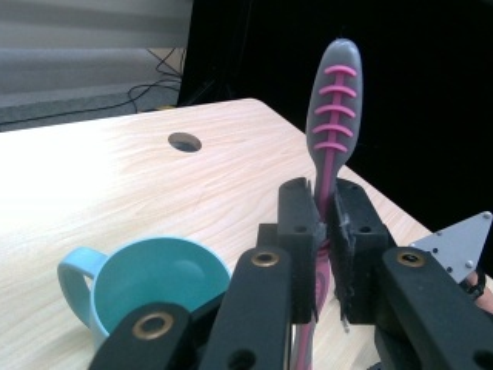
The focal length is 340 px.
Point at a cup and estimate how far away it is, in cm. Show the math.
Position in the image: (165, 270)
Endpoints: (69, 305), (210, 249)
Size in pixels = sqrt((210 - 69)^2 + (305 - 249)^2) = 152 px
Physical size: about 10.8 cm
Distance from the camera = focal length * physical size / size in pixels = 340 * 10.8 / 152 = 24.2 cm
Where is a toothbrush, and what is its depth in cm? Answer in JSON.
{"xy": [338, 91], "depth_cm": 9.2}
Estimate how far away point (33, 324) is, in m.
0.26
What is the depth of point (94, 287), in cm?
19.4
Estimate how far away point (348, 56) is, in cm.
9.0
